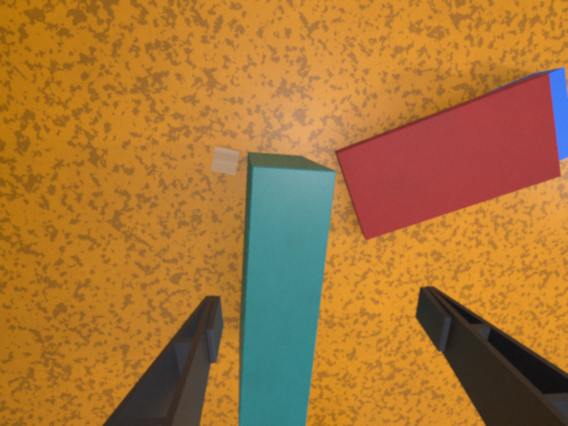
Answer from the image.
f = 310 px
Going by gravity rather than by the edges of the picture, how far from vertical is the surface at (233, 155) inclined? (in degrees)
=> About 90 degrees.
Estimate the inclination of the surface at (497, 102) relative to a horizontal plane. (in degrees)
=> About 10 degrees.
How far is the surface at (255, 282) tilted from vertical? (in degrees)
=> About 90 degrees.
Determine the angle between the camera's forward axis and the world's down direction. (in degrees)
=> About 17 degrees.
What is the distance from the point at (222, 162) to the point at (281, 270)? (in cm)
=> About 12 cm.
